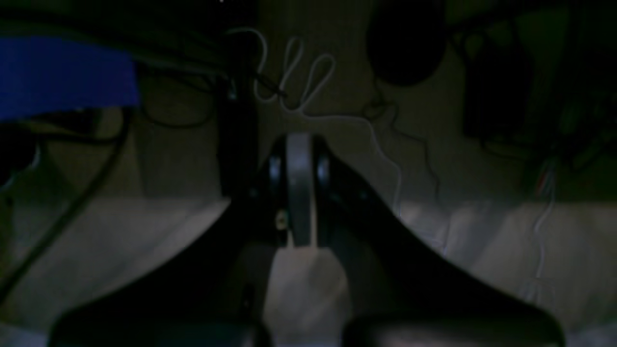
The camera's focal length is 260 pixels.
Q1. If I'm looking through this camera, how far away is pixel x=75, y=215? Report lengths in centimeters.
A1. 81.1 cm.

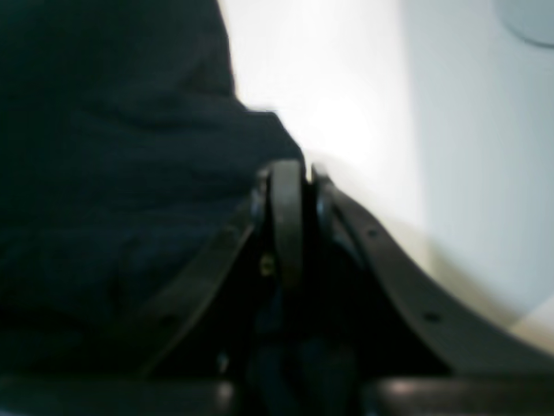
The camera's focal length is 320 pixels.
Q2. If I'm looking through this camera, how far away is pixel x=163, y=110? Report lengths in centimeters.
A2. 16.3 cm.

